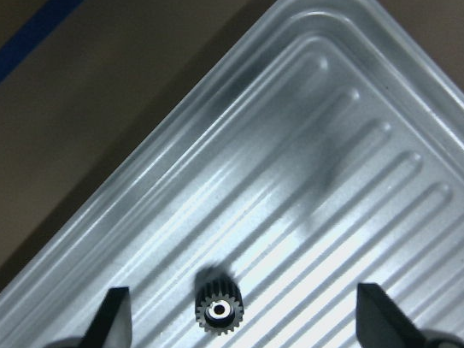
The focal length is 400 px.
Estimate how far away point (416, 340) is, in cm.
11.1
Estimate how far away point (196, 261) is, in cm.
18.0
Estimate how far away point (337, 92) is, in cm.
16.8
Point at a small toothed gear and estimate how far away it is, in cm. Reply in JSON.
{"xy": [219, 303], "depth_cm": 17.5}
